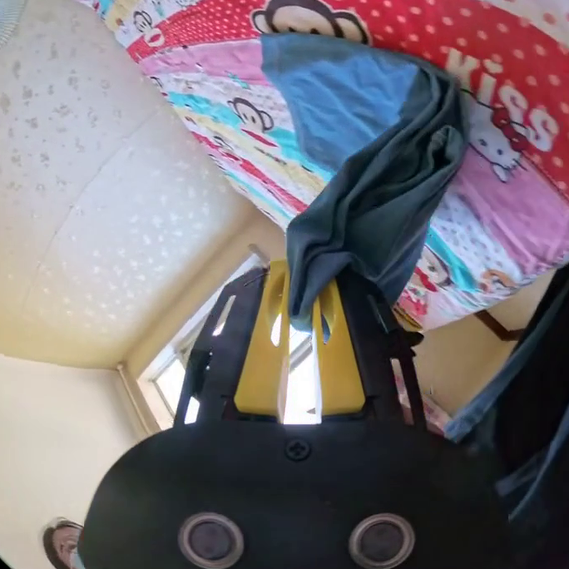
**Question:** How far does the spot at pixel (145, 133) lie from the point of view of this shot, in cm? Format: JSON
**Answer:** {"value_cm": 88.2}

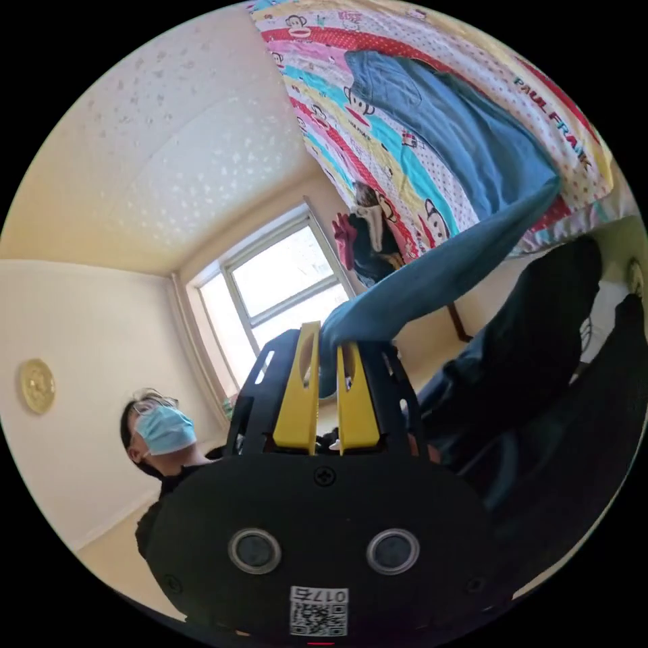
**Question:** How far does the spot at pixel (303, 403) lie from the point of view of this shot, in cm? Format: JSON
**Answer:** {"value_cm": 7.2}

